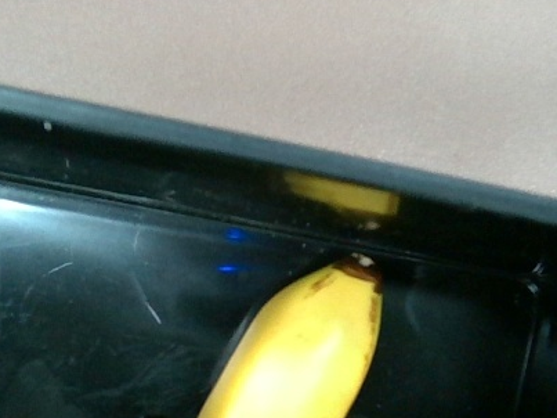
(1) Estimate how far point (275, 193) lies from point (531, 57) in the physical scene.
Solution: 12.0 centimeters
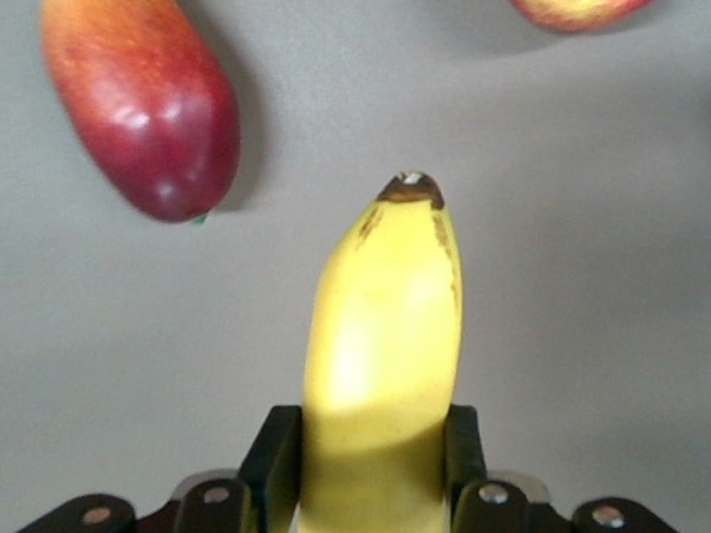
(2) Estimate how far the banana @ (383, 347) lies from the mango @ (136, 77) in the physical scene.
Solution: 17.0 centimeters
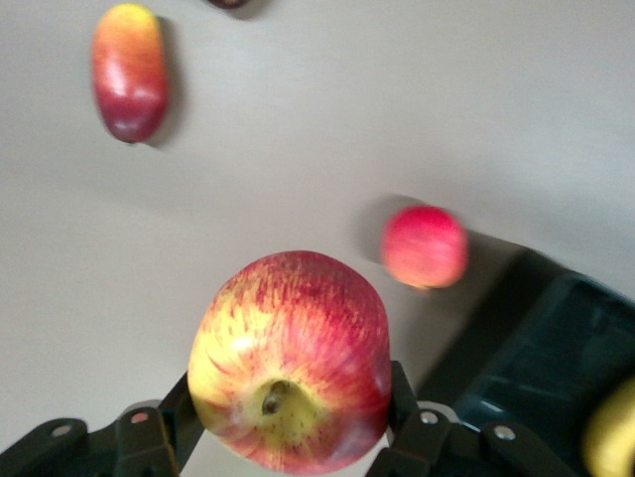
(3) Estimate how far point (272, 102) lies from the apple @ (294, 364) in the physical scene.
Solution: 32.3 centimeters
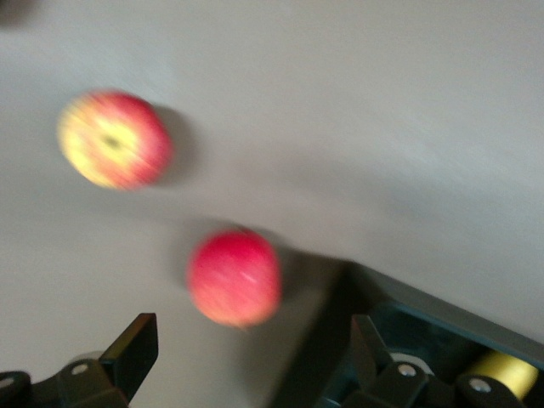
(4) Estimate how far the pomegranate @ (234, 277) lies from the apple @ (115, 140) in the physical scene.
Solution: 12.9 centimeters
